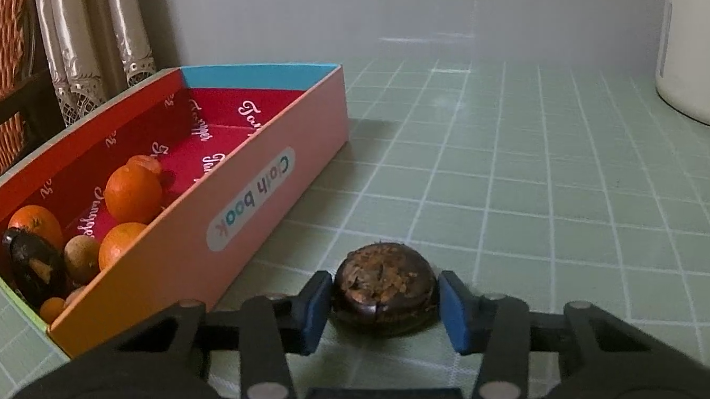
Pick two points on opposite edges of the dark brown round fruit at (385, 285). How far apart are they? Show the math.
Physical size: about 3.4 cm
Endpoints: (385, 242), (385, 335)
Apparent size = 335 - 242 = 93 px
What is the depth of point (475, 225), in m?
0.201
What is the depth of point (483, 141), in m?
0.273
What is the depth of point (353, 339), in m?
0.145
